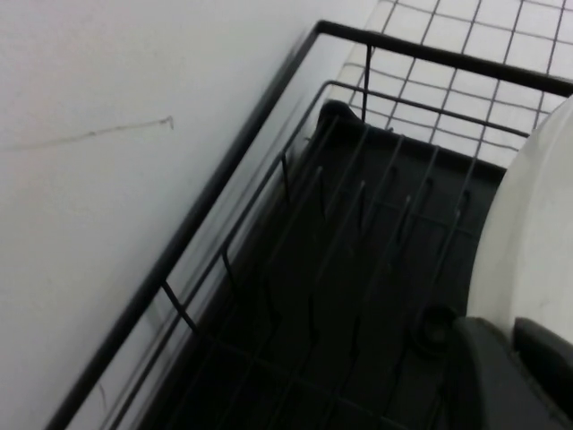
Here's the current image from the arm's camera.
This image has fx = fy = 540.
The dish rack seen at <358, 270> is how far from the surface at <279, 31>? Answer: About 17.8 cm.
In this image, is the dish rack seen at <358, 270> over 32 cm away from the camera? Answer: yes
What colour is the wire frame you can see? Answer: Black
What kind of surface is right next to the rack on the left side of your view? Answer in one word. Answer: Wall
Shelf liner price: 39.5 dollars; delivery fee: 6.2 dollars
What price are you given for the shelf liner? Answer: 39.5 dollars
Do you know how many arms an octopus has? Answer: Eight arms
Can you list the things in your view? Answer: I can see a wire rack with a dark tray, a pale wall, a white surface with a grid of dark lines, a white rounded object and dark gripper fingers.
